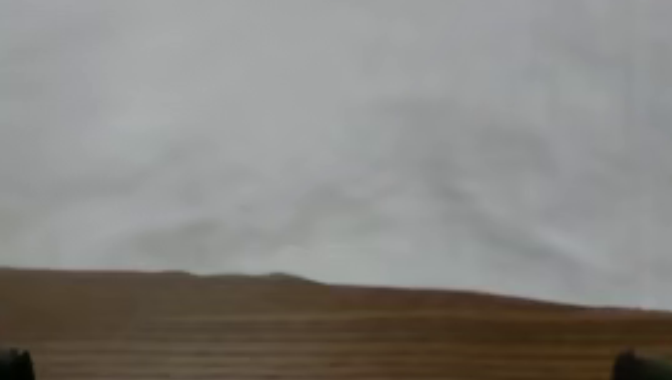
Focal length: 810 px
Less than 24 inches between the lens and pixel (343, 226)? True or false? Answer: true
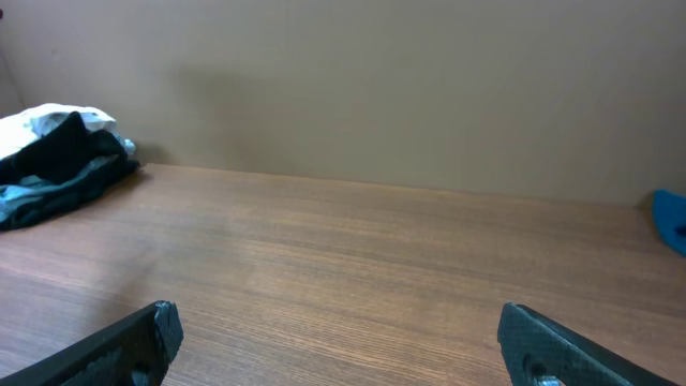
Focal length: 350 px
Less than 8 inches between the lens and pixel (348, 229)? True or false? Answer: false
